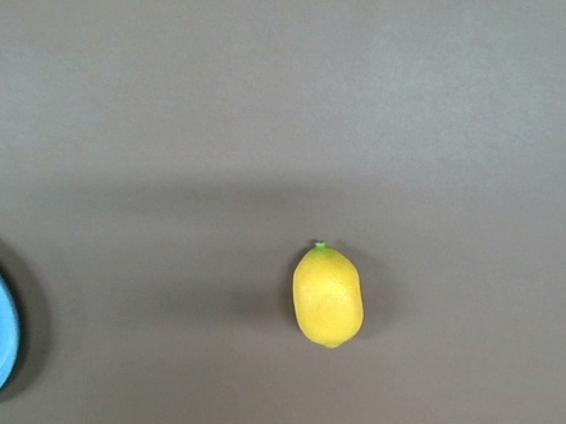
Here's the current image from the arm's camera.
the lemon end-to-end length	0.091 m.
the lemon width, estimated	0.056 m.
